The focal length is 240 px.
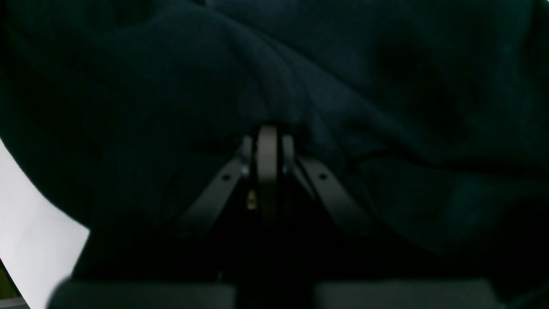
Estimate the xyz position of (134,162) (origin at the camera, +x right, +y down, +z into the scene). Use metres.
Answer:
(-0.079, 0.004, 0.132)

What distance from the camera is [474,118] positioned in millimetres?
107

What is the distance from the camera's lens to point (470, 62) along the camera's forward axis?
10.5 centimetres

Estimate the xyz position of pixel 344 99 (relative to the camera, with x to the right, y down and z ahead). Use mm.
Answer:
(32, -25, 109)

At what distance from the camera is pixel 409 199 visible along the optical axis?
0.11 meters

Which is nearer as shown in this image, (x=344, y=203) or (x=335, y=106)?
(x=344, y=203)

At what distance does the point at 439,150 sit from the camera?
0.11 m

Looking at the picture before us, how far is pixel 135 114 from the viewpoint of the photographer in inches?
5.09

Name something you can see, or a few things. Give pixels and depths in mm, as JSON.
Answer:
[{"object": "t-shirt", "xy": [343, 85], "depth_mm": 109}]

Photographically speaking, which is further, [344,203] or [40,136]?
[40,136]

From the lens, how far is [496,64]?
4.08 inches

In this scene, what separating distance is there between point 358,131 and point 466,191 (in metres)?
0.06

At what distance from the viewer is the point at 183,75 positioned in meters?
0.12

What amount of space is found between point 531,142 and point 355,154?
78 mm

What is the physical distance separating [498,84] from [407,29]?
0.05 m

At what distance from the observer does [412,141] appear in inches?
4.31

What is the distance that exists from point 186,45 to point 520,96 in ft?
0.52
